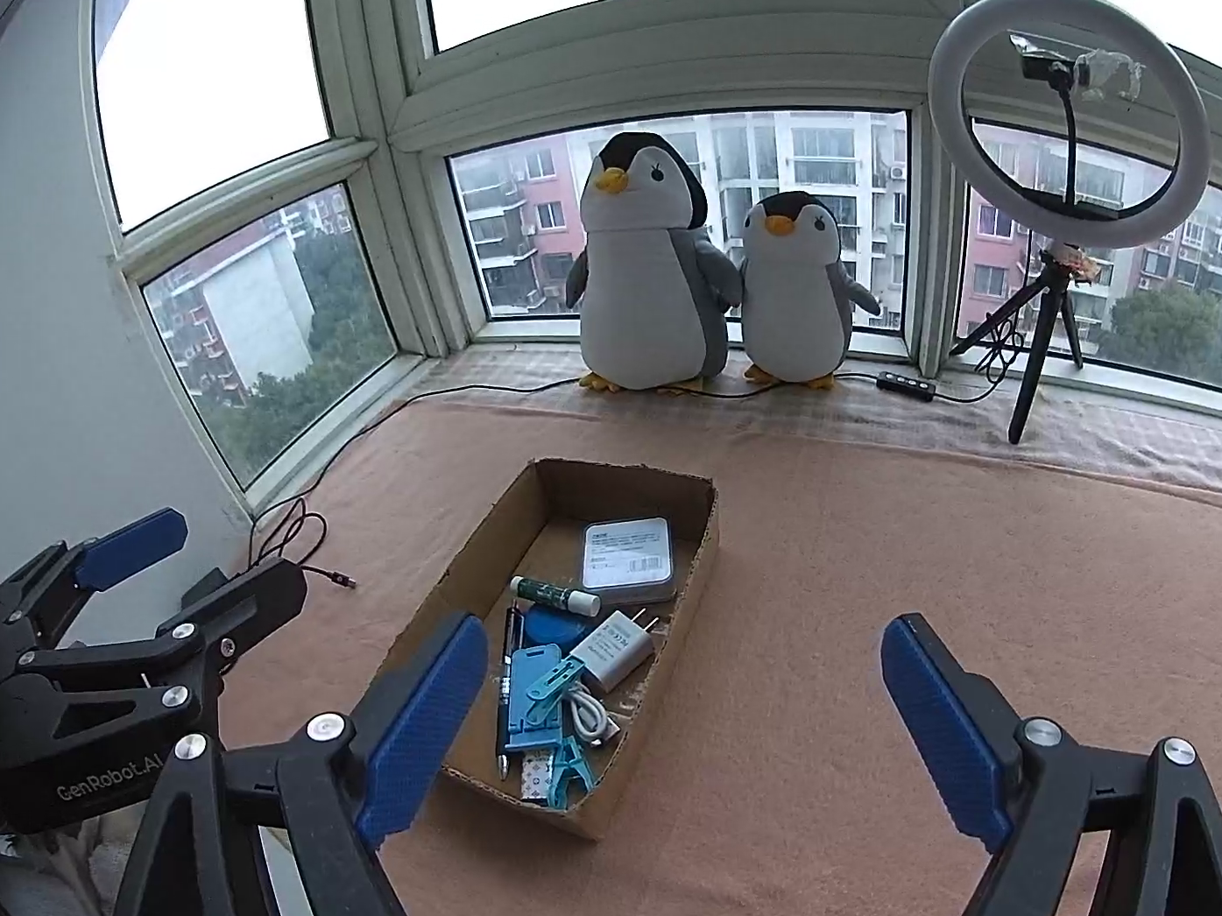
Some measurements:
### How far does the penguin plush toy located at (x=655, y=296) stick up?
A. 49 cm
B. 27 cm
B. 27 cm

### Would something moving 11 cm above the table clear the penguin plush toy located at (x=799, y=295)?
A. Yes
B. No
B. No

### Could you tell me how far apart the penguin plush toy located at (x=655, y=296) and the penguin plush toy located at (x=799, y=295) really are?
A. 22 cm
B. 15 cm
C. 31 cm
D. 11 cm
B. 15 cm

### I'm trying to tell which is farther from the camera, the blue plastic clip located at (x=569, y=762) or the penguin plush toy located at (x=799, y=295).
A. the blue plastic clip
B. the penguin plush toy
B. the penguin plush toy

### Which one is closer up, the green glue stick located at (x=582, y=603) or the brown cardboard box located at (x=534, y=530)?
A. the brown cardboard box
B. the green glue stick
B. the green glue stick

